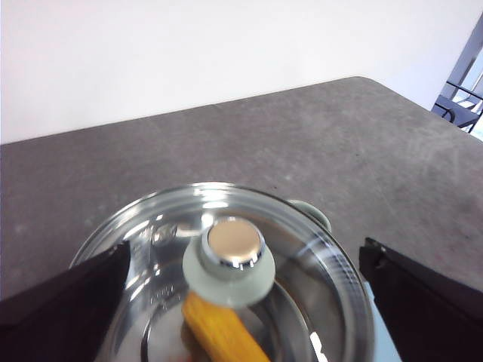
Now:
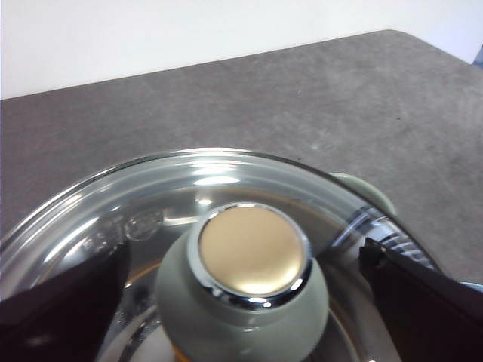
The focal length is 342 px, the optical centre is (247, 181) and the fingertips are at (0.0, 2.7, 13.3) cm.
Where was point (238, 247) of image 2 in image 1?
[228, 240]
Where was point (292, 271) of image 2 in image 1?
[253, 252]
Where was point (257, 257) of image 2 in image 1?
[236, 245]
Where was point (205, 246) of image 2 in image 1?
[211, 239]
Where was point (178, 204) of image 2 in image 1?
[188, 220]
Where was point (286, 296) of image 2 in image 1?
[250, 264]
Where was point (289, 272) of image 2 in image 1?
[251, 253]
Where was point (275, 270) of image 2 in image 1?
[245, 251]
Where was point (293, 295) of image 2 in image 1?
[253, 264]
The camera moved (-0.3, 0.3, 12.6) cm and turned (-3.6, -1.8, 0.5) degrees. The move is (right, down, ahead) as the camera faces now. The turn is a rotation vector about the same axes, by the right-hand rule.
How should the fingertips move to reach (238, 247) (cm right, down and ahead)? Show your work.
Same point in image 1: (228, 240)
Lens distortion: small
Corrected for the turn = (228, 240) rotated by (3.6, 1.8, -0.5) degrees = (239, 218)
Disparity in y = 218 - 247 = -29 px
Pixels from centre = 218 - 181 = 37 px
Depth = (focal length × move down - pixels from centre × move ahead) / disparity = (342 × 0.3 - 37 × 12.6) / (-29) = (102.6 - 466.2) / (-29) = -363.6 / (-29) = 12.5 cm
Right of the camera = (x - centre x) × depth / focal length = (238 - 247) × 12.5 / 342 = -0.3 cm
Down from the camera = (y - centre y) × depth / focal length = (247 - 181) × 12.5 / 342 = 2.4 cm
From the fingertips = (right, down, depth) - fingertips = (-0.3, 2.4, 12.5) - (0.0, 2.7, 13.3) = (-0.3, -0.3, -0.8) cm
Between the fingers? yes
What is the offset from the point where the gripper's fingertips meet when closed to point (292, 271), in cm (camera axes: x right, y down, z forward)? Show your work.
Same point in image 1: (253, 252)
Lens distortion: small
Corrected for the turn = (253, 252) rotated by (3.6, 1.8, -0.5) degrees = (264, 230)
Disparity in y = 230 - 271 = -41 px
Pixels from centre = 230 - 181 = 49 px
Depth = (focal length × move down - pixels from centre × move ahead) / disparity = (342 × 0.3 - 49 × 12.6) / (-41) = (102.6 - 617.4) / (-41) = -514.8 / (-41) = 12.6 cm
Right of the camera = (x - centre x) × depth / focal length = (292 - 247) × 12.6 / 342 = 1.7 cm
Down from the camera = (y - centre y) × depth / focal length = (271 - 181) × 12.6 / 342 = 3.3 cm
From the fingertips = (right, down, depth) - fingertips = (1.7, 3.3, 12.6) - (0.0, 2.7, 13.3) = (1.7, 0.6, -0.7) cm
Between the fingers? yes
